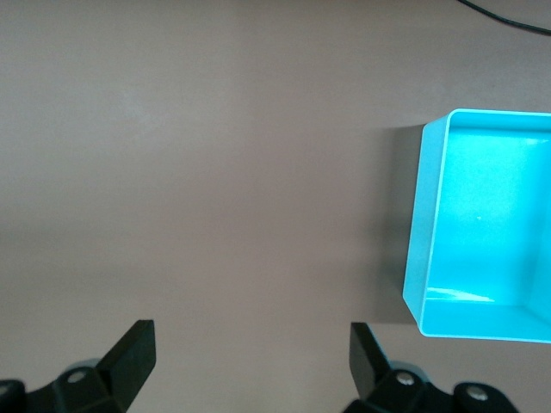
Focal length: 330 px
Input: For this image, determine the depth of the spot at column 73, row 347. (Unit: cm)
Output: 60.3
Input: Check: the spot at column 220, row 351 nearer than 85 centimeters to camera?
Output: yes
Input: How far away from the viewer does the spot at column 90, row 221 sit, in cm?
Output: 56.7
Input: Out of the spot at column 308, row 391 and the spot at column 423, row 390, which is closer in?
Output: spot at column 423, row 390
